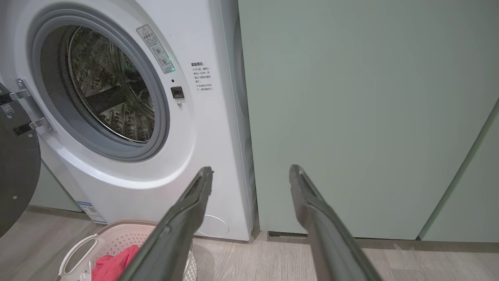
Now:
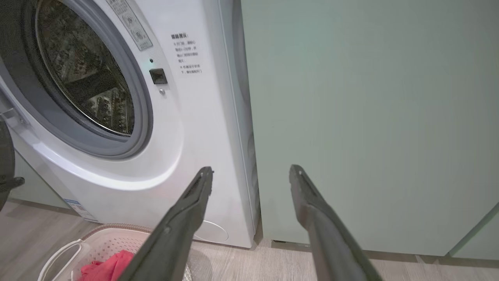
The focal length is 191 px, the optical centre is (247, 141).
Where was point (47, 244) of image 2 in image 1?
[57, 245]
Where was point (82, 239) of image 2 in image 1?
[98, 234]
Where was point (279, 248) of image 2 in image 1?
[274, 241]
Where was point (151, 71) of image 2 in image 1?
[172, 88]
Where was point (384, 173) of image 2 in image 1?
[354, 166]
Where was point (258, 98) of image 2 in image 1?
[254, 108]
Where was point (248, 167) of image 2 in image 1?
[246, 164]
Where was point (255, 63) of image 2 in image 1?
[252, 83]
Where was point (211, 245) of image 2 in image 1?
[213, 241]
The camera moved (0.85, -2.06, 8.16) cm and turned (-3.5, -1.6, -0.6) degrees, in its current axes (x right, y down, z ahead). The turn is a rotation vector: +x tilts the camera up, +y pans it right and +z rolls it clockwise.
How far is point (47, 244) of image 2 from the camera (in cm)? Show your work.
Match in image 1: (57, 245)
Lens distortion: too large to triangulate
Depth ≈ 62.1 cm
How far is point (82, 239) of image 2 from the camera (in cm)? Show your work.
Match in image 1: (98, 234)
Lens distortion: too large to triangulate
Depth ≈ 44.9 cm
